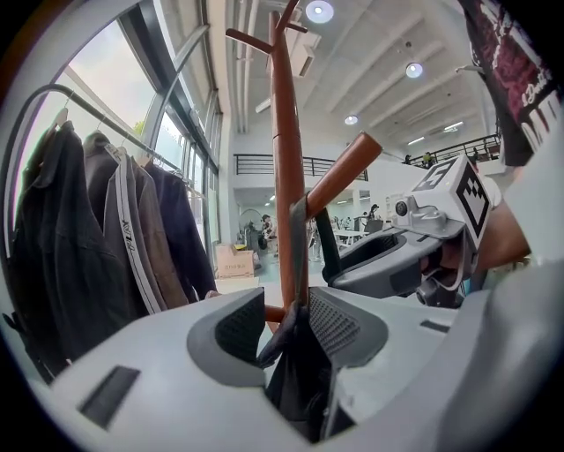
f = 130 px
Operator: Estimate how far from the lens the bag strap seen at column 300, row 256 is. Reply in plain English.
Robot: Depth: 4.0 in.
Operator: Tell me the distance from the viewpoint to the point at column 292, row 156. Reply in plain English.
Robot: Maybe 4.6 in.
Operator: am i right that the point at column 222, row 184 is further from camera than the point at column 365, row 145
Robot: yes
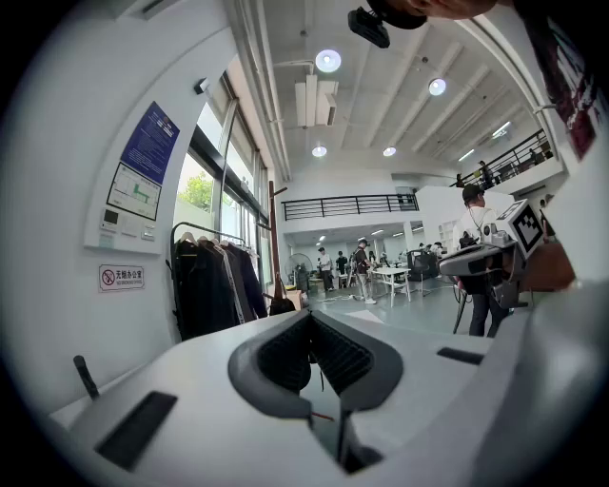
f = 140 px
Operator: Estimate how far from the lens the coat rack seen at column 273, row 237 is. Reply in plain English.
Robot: Depth: 30.5 in.
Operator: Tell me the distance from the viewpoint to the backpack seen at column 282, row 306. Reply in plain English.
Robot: Maybe 25.9 in.
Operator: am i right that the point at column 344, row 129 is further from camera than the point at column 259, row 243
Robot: yes
